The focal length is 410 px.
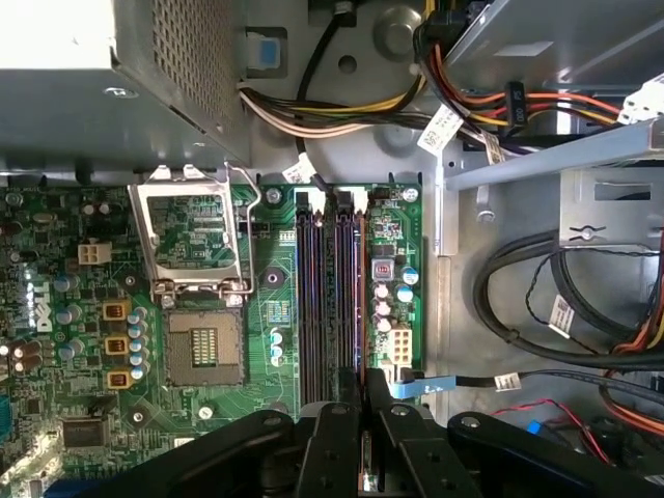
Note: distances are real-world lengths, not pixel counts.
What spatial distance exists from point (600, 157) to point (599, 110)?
132 mm

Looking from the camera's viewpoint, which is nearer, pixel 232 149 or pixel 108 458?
pixel 232 149

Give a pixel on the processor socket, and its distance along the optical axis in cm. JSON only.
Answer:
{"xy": [201, 337], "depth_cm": 21.7}

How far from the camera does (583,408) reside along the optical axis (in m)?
0.241

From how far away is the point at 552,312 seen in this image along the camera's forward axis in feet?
0.756

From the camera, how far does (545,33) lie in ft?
0.473

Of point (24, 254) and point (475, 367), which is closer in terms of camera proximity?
point (24, 254)

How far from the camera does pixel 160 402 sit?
0.220 meters

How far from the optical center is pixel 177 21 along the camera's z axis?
0.343 ft

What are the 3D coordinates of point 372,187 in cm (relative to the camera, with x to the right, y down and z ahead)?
(2.1, -3.5, 21.4)

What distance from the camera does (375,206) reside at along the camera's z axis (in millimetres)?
216

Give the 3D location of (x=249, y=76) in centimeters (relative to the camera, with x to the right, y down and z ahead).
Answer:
(-4.4, -9.4, 21.6)

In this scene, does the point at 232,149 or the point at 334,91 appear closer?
the point at 232,149

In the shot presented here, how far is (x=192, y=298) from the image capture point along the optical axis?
8.49 inches

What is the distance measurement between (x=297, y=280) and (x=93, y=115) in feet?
0.423

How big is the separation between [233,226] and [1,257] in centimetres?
12.6

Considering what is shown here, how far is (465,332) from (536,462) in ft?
0.513

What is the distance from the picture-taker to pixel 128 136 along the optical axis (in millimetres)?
129
